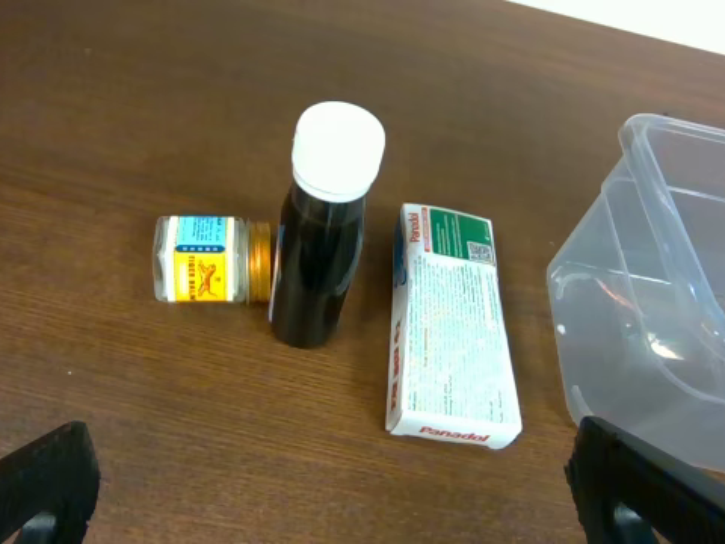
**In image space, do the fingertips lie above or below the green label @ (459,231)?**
below

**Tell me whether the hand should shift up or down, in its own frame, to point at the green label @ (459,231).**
down

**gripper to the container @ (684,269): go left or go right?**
right

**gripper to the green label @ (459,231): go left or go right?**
right

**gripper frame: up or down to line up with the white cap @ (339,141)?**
up

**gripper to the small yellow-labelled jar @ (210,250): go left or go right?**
left

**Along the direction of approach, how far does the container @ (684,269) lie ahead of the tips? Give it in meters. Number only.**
0.086

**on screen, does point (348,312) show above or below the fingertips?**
above

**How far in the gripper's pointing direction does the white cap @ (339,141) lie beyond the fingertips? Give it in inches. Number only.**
3.6

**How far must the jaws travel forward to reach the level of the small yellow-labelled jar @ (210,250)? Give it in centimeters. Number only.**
12.3

